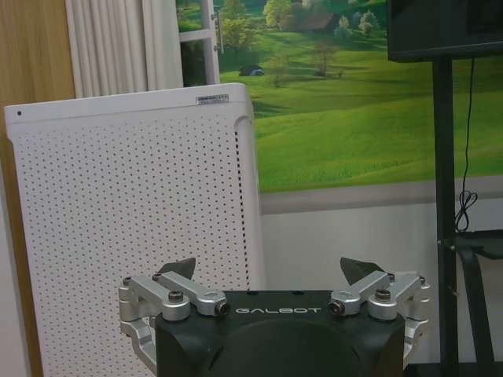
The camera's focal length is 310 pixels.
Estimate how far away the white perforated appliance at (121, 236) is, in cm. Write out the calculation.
Real size ≈ 54.2 cm
Opposite edges: (28, 246), (258, 222)
Size in pixels = sqrt((258 - 28)^2 + (246 - 222)^2) = 231 px
Depth = focal length * real size / size in pixels = 310 * 54.2 / 231 = 72.7 cm
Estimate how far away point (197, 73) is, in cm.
116.5
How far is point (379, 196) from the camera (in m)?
1.153
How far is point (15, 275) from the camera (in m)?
0.763
